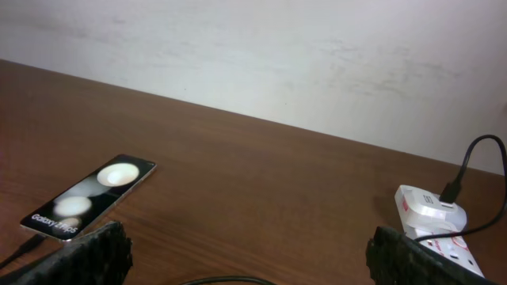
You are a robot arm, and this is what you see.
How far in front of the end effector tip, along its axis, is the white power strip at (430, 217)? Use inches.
Roughly 7.0in ahead of the tips.
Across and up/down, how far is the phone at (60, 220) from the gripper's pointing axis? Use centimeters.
Move the gripper 22.1cm to the left and 13.4cm down.
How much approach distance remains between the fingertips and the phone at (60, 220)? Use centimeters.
15.6cm in the pointing direction.
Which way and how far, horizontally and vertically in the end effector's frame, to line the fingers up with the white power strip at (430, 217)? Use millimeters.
You'd move 219mm to the right and 144mm down.
